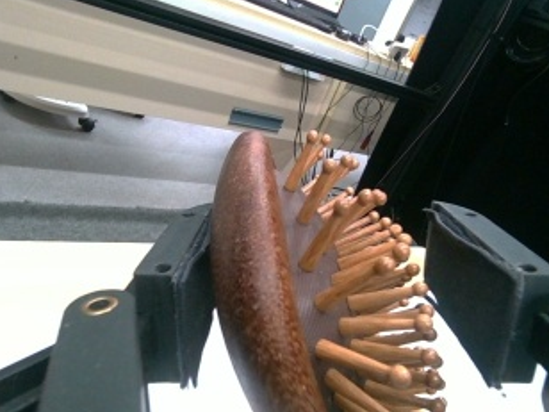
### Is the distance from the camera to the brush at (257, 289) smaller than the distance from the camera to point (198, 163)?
Yes.

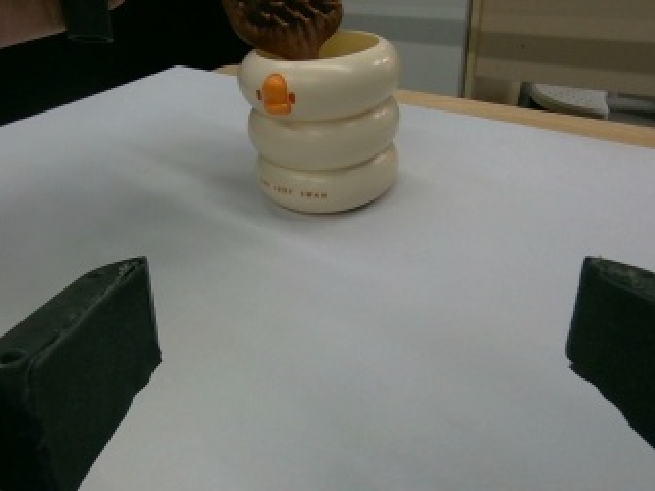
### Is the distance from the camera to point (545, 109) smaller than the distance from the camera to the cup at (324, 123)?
No.

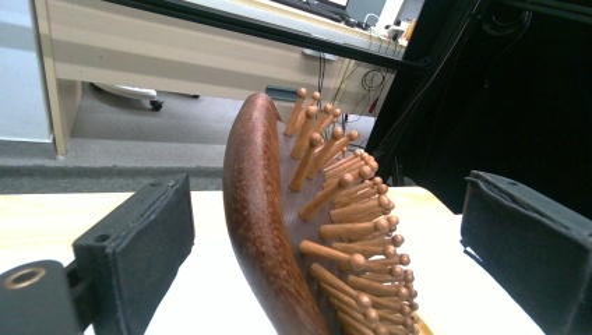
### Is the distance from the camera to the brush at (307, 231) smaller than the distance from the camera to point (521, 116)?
Yes.

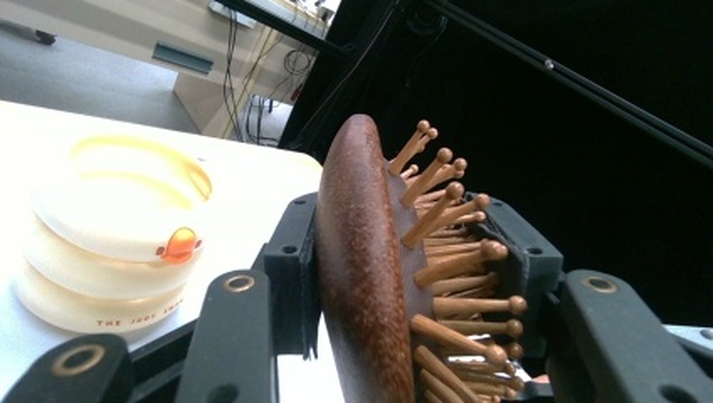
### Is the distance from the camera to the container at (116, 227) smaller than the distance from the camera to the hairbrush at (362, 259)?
No.

